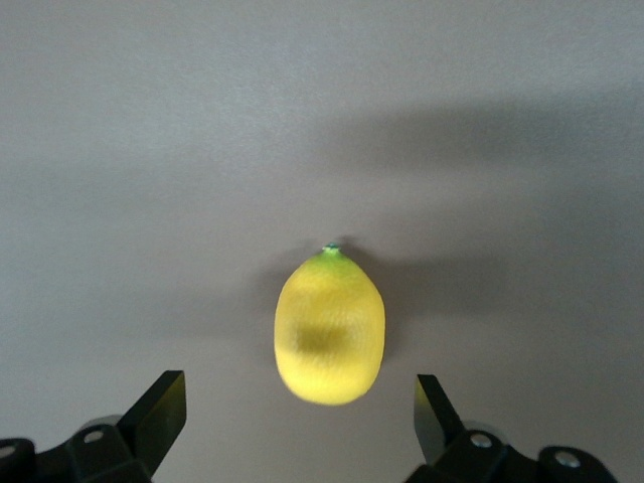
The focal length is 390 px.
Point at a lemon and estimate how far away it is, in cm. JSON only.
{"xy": [329, 314], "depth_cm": 19.1}
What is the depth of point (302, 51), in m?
0.209
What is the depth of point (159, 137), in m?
0.230
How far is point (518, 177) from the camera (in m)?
0.217
